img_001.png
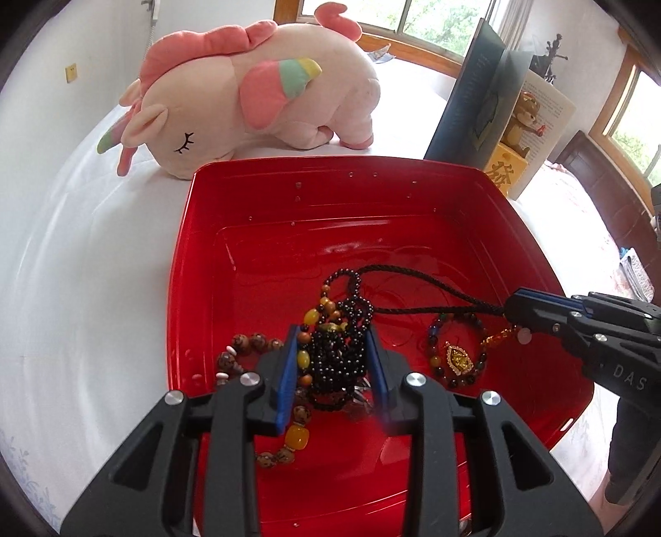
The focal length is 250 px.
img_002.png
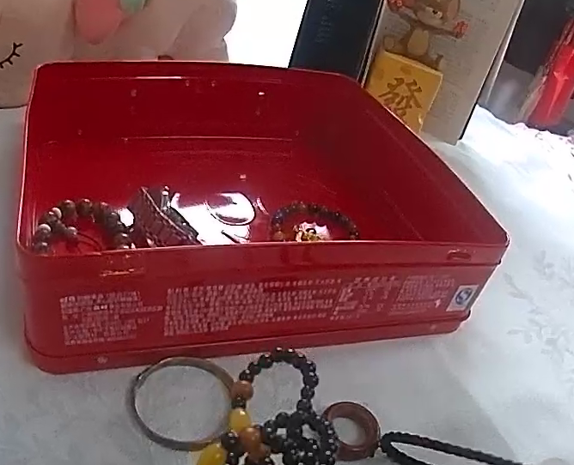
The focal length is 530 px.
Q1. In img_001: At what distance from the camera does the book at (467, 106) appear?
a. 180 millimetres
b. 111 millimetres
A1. a. 180 millimetres

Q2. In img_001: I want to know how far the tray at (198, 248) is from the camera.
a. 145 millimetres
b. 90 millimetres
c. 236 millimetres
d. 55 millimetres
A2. a. 145 millimetres

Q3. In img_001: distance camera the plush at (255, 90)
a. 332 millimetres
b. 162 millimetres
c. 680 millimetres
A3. b. 162 millimetres

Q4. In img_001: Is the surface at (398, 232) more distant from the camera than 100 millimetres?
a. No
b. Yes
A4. b. Yes

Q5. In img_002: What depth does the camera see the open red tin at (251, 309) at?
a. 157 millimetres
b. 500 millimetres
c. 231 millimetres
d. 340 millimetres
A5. c. 231 millimetres

